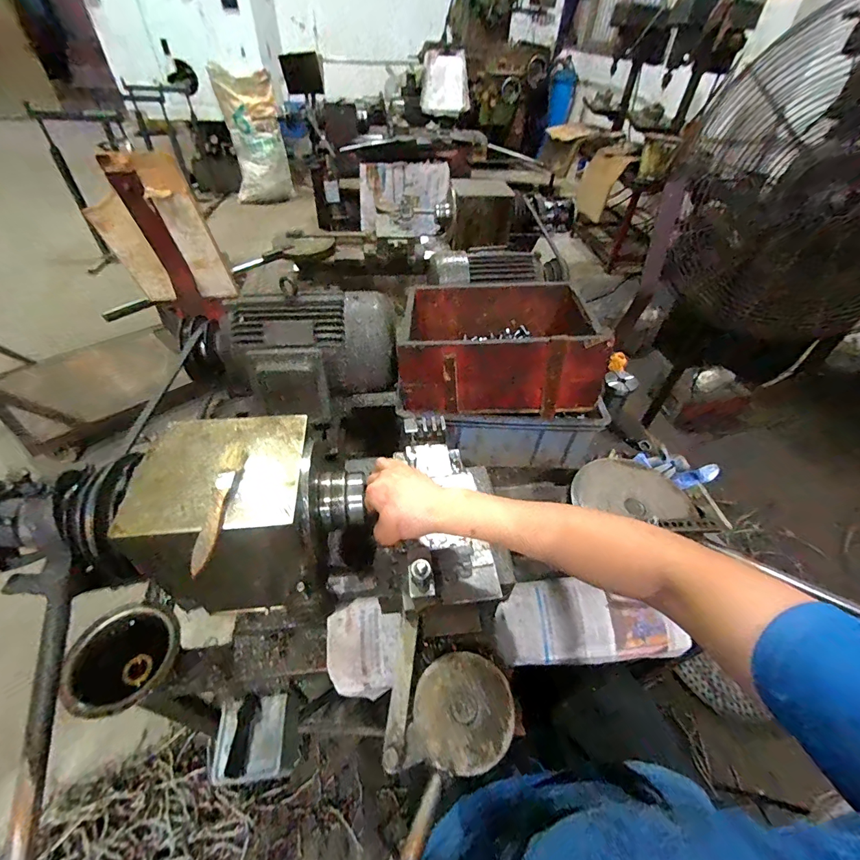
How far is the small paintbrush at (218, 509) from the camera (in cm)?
40.1
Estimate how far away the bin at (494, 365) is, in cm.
76.3
